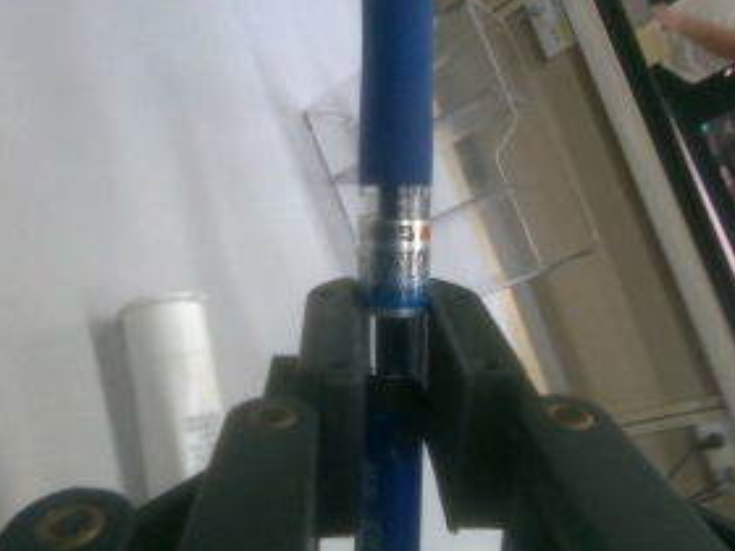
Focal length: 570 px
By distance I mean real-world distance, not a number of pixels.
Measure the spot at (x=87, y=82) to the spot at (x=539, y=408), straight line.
7.6 inches.

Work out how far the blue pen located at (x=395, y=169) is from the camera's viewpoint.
3.5 inches.

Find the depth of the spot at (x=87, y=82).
7.7 inches.

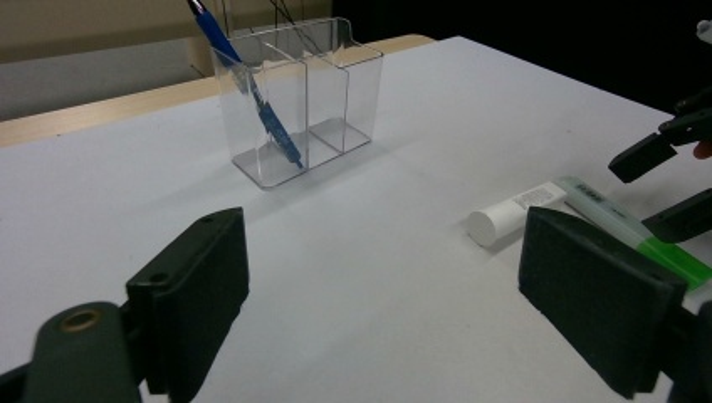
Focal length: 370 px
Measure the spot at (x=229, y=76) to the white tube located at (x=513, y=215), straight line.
8.9 inches.

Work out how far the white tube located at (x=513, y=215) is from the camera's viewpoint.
10.3 inches.

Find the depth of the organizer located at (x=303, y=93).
10.4 inches.

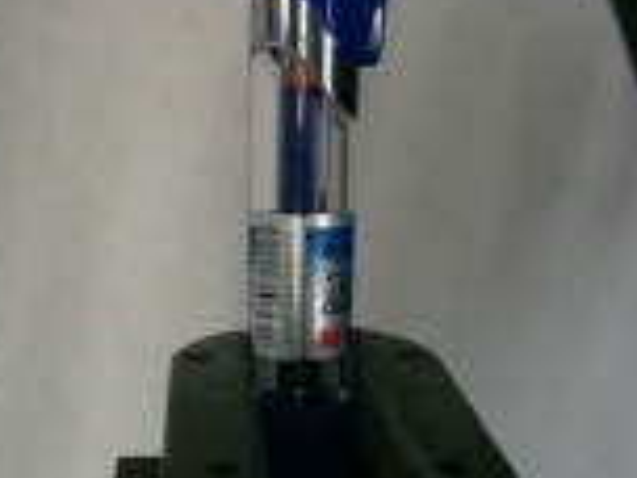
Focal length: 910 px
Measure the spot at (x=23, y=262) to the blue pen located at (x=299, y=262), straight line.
3.6 inches.

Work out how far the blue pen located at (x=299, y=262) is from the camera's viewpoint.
3.2 inches.

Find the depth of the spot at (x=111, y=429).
6.4 inches.

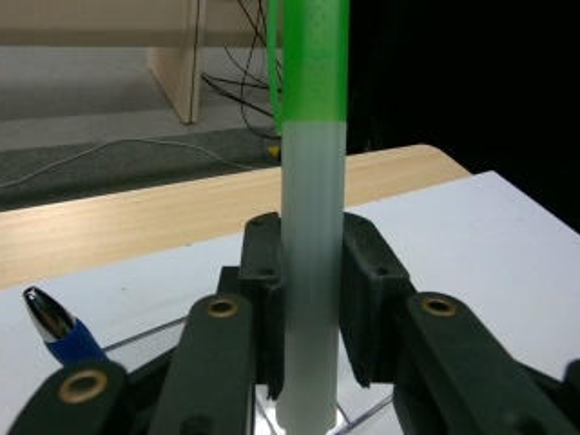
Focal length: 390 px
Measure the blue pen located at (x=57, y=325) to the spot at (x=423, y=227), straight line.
13.4 inches.

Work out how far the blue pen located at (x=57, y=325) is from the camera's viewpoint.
4.3 inches.

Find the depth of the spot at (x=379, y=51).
47.0 inches.

